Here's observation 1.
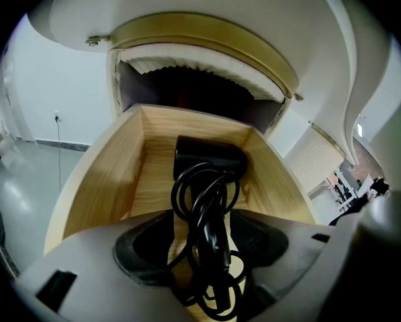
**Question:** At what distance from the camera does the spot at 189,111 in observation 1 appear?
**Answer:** 13.9 centimetres

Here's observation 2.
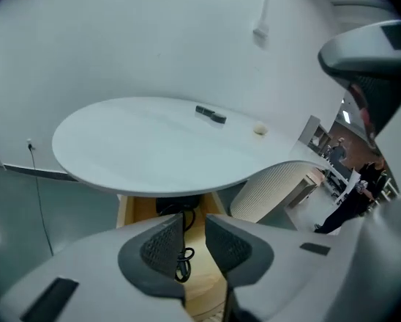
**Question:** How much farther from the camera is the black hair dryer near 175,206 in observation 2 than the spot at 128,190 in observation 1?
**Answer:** 15.1 centimetres

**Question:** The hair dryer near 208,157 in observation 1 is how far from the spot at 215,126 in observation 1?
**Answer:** 6.1 centimetres

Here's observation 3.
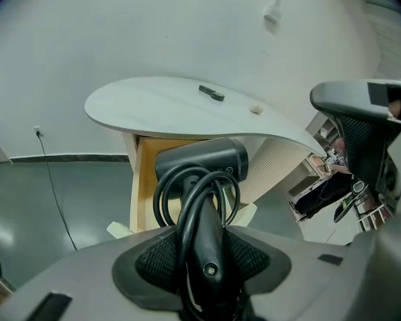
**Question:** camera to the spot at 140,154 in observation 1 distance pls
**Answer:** 14.5 centimetres

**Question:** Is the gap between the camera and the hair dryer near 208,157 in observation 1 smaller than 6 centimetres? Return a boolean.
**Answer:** false

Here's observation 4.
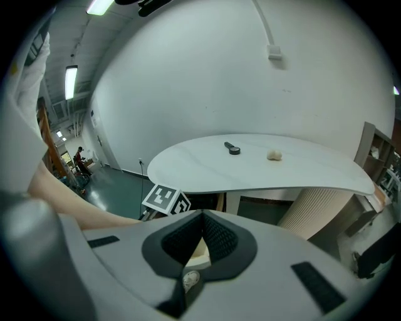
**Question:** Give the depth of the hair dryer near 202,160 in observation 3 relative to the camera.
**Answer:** 14.0 centimetres

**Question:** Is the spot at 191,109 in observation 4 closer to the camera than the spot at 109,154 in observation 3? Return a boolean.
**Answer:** true

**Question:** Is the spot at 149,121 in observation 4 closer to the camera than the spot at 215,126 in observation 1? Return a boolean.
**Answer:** false

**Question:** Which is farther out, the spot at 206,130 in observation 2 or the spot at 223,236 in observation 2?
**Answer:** the spot at 206,130 in observation 2

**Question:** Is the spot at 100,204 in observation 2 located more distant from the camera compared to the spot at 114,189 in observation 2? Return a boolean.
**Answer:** true

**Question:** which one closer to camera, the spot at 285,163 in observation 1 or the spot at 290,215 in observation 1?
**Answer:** the spot at 290,215 in observation 1

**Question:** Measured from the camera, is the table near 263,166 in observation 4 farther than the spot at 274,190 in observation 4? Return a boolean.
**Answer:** false

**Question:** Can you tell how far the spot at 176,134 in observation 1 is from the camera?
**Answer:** 16.1 centimetres

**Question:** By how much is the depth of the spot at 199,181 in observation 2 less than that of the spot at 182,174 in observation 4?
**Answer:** 20.4 centimetres

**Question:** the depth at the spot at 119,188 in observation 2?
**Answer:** 8.3 centimetres

